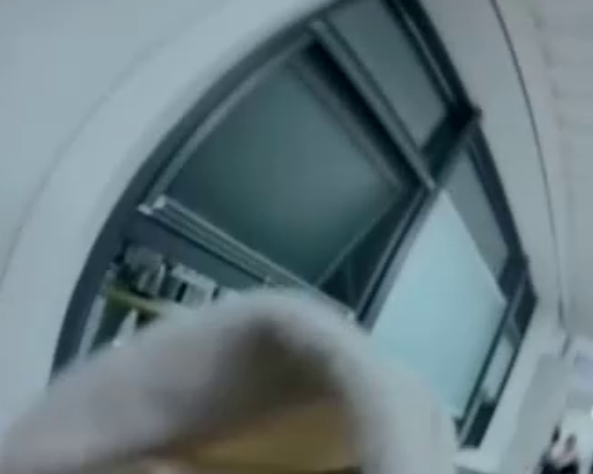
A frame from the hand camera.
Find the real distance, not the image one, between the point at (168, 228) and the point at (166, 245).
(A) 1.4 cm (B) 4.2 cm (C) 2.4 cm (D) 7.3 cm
(B) 4.2 cm
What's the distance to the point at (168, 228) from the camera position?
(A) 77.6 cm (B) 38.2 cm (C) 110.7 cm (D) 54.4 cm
(A) 77.6 cm
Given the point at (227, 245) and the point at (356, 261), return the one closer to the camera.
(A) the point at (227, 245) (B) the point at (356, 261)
(A) the point at (227, 245)
